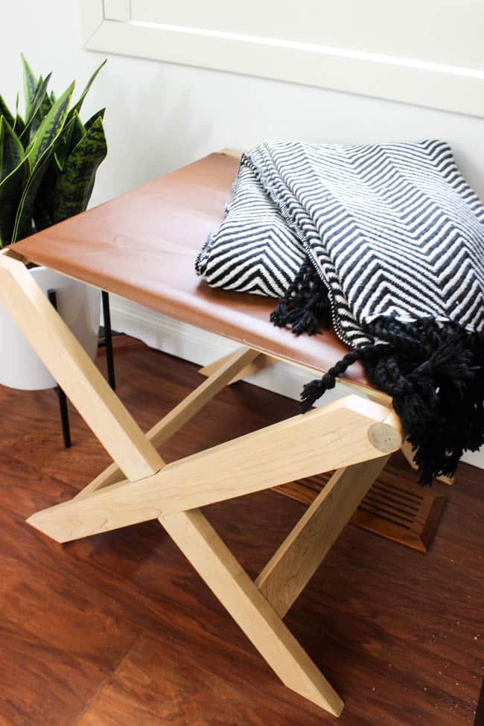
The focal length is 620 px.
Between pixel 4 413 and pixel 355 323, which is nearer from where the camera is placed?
pixel 355 323

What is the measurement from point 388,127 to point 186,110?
1.43ft

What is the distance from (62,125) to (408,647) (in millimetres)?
1054

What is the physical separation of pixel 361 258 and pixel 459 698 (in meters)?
0.69

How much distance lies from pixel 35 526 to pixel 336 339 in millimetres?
715

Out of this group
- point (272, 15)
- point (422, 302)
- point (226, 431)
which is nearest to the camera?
point (422, 302)

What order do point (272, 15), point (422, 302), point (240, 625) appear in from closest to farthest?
point (422, 302), point (240, 625), point (272, 15)

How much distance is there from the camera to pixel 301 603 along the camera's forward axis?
1.05m

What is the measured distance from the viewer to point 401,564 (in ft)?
3.72

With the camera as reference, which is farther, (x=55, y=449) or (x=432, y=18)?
(x=55, y=449)

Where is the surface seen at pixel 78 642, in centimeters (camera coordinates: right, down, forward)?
(-25, 43, 97)

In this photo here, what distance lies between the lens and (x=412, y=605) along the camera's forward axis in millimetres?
1062

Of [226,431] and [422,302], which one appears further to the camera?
[226,431]

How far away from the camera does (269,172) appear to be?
95cm

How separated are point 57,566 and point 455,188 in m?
0.90

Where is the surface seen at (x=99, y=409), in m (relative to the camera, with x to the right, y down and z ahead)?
(-0.19, 0.06, 0.85)

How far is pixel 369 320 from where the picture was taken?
0.67 m

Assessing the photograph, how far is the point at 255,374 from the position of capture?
1543 mm

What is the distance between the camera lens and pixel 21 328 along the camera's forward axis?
2.85 feet

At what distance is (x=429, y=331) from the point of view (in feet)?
2.15

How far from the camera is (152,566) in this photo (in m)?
1.09

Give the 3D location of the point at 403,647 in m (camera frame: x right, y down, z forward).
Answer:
(0.26, 0.45, 1.00)

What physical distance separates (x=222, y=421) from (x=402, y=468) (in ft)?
1.35
